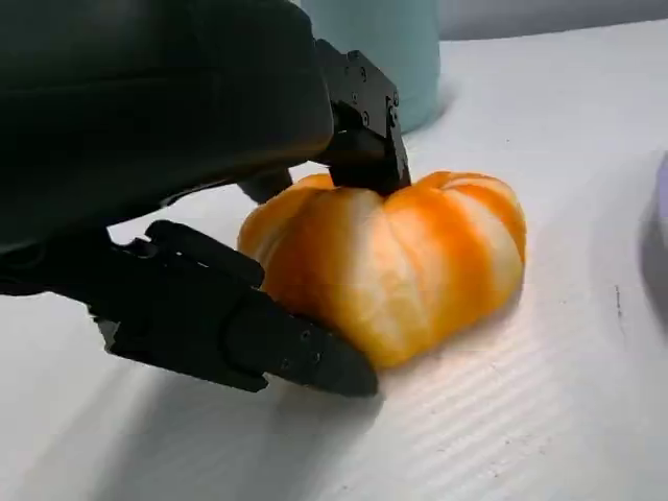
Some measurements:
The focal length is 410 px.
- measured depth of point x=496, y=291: 120 millimetres
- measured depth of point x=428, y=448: 103 millimetres
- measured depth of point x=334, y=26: 182 millimetres
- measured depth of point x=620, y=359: 108 millimetres
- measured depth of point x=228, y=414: 125 millimetres
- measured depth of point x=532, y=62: 264 millimetres
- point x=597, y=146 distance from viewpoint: 179 millimetres
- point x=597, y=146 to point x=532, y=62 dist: 115 millimetres
